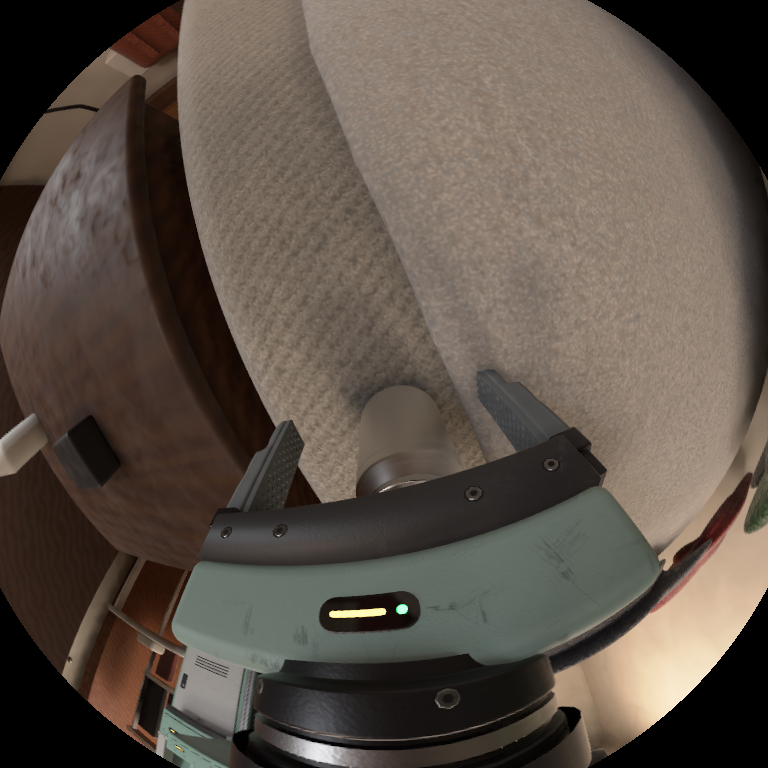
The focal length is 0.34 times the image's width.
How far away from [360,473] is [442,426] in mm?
62

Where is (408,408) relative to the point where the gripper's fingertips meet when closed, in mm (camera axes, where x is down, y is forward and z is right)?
(1, 18, 16)

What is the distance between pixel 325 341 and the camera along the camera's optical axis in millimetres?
201

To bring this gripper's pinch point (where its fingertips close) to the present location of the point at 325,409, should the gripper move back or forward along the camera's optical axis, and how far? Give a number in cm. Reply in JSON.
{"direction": "forward", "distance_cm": 7.3}

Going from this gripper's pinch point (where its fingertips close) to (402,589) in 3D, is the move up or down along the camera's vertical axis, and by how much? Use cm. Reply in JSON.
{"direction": "down", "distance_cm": 2.3}

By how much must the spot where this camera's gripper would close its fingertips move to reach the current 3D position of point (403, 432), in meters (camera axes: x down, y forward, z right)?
(0.013, -0.007, 0.011)

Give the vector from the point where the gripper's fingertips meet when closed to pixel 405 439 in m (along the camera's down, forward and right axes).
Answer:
(0.015, -0.013, 0.012)

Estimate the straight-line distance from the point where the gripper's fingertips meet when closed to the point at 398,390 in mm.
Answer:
47

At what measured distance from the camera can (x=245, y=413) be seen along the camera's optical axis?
0.30 meters

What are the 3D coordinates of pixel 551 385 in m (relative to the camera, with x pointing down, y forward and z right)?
(0.001, 0.130, 0.097)

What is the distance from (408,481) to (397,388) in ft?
0.30

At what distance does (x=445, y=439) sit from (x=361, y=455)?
0.05m

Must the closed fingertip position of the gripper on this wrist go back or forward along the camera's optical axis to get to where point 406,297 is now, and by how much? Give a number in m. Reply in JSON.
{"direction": "forward", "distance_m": 0.037}

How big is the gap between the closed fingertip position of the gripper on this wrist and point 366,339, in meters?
0.07

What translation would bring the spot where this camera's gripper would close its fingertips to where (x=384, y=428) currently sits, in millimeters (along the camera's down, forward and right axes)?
(12, 3, 0)

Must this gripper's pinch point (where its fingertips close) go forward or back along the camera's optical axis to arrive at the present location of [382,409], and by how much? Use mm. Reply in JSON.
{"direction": "forward", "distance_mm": 25}

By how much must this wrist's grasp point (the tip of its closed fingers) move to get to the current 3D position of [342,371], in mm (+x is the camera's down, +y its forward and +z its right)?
(-25, 59, -34)

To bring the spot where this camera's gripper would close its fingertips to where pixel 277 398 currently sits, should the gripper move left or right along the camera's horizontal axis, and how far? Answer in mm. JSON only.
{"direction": "left", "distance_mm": 96}

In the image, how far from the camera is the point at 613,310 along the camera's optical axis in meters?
0.10

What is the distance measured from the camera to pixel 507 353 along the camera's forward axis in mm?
127
